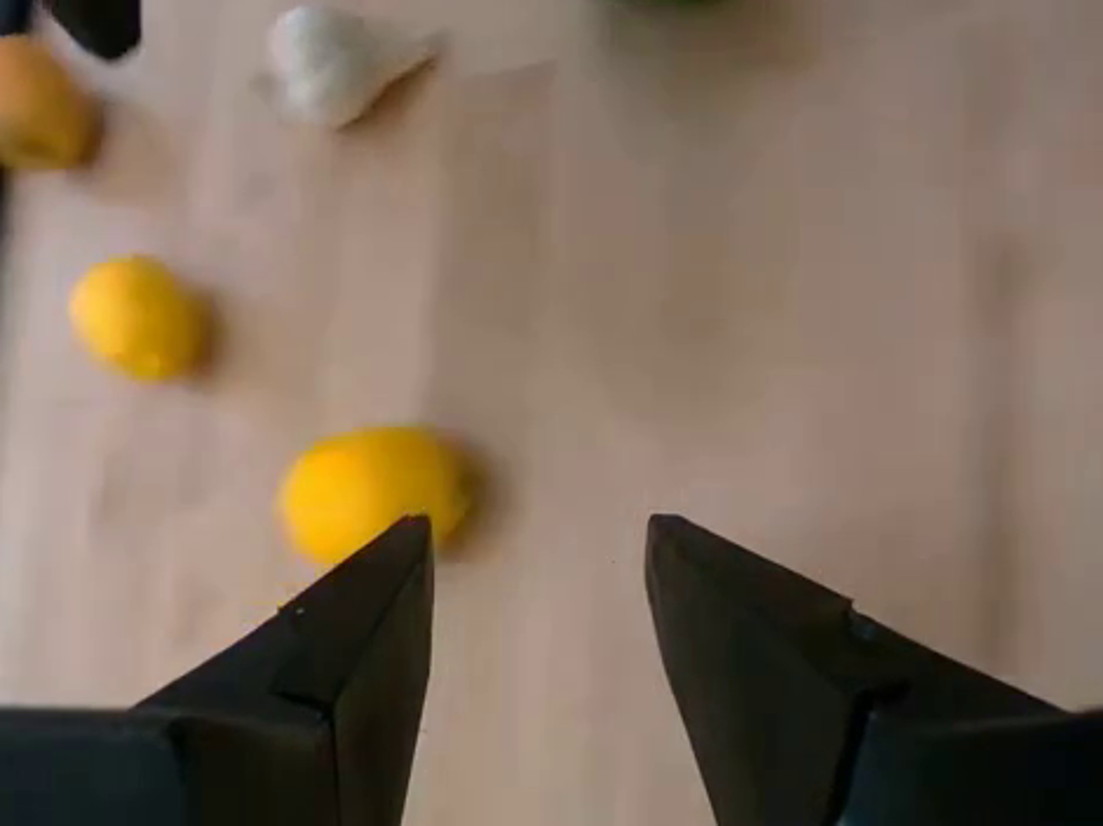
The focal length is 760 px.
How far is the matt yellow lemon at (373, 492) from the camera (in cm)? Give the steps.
Actual size ≈ 6.8 cm
Edge pixels: (280, 510), (469, 475)
Size in the image = √((469 - 280)² + (510 - 475)²) = 192 px
Depth = focal length × actual size / size in the image = 760 × 6.8 / 192 = 26.9 cm
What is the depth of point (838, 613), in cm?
7.4
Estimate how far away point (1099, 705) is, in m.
0.196
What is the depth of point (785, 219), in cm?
24.9
